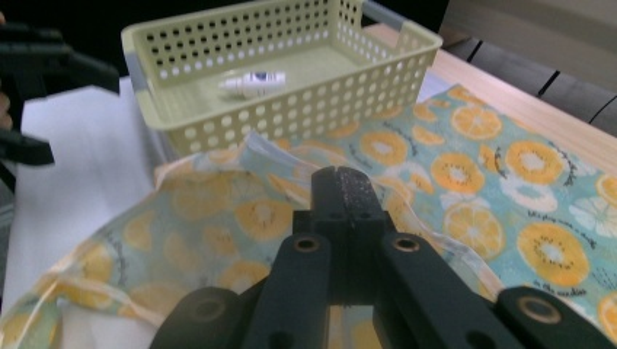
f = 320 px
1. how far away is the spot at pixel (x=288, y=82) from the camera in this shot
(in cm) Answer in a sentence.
The photo places the spot at pixel (x=288, y=82) at a depth of 42.6 cm.
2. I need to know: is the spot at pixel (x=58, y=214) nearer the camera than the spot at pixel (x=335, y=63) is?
Yep
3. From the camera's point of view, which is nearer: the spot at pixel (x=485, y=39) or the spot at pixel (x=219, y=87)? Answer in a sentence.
Of the spot at pixel (x=485, y=39) and the spot at pixel (x=219, y=87), the lower depth value goes to the spot at pixel (x=219, y=87).
